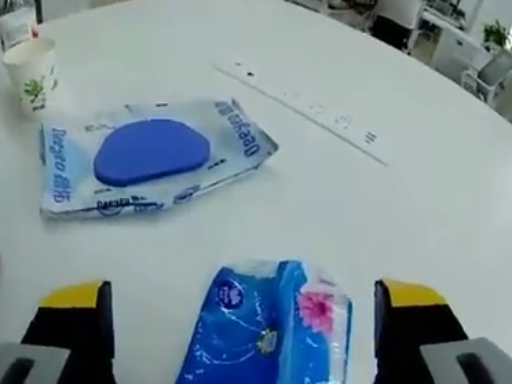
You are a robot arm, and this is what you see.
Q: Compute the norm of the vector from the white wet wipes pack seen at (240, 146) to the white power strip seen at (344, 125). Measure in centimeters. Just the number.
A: 16.7
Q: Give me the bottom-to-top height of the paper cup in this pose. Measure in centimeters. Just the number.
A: 8.0
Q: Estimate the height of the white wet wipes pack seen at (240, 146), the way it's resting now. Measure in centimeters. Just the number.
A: 2.3
